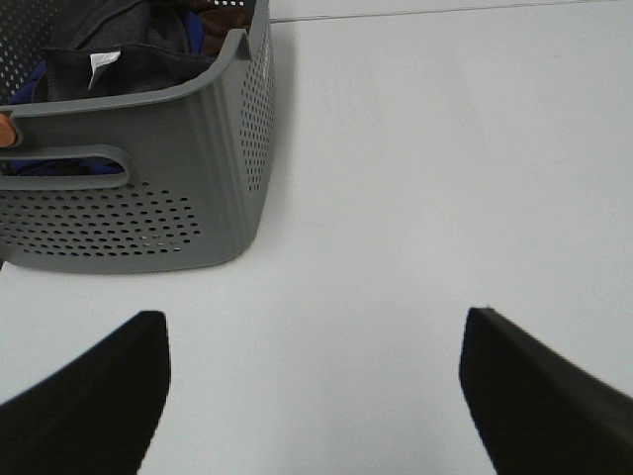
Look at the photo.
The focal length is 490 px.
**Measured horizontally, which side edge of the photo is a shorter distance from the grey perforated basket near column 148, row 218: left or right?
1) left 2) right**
1)

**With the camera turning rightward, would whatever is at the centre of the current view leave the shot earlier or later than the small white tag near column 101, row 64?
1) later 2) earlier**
1)

